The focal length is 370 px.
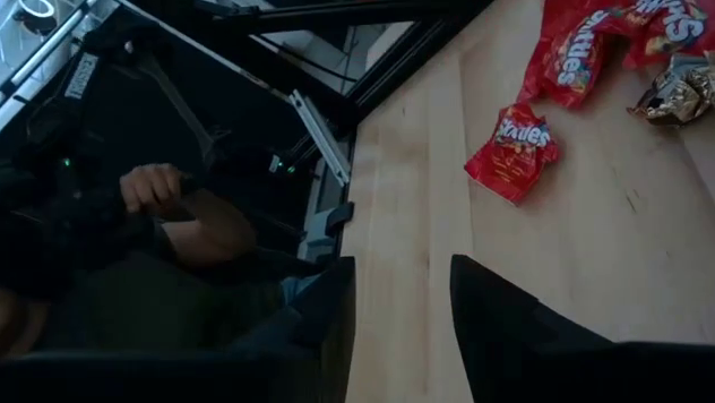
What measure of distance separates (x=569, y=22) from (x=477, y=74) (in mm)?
109

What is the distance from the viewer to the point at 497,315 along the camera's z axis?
72mm

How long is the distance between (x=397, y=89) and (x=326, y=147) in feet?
0.413

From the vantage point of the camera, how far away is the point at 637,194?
197mm

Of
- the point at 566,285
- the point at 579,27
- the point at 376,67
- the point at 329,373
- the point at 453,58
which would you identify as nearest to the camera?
the point at 329,373

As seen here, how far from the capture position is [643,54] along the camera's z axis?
0.655ft

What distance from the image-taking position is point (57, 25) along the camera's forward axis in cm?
265.0

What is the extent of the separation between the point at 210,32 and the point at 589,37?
41.5 centimetres

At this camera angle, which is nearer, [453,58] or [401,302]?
[401,302]

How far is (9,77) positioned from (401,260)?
3.132 m

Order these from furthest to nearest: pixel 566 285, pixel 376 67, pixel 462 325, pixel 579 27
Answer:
pixel 376 67
pixel 579 27
pixel 566 285
pixel 462 325

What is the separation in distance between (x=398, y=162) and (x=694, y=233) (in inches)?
11.12

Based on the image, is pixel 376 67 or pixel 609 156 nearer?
pixel 609 156

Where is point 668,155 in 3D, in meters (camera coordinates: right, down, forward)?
(0.166, -0.024, 0.192)

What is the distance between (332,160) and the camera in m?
0.519

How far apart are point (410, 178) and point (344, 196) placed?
13.8 cm

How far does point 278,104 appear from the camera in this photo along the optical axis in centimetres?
295.7

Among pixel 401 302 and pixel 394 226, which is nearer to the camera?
pixel 401 302

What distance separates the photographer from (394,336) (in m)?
0.312

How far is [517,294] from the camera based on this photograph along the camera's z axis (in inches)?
2.94

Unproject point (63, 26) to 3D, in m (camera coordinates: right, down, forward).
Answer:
(-2.036, -1.212, 2.542)

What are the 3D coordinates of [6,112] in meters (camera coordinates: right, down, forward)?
(-2.191, -0.554, 2.293)

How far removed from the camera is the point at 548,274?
8.73 inches
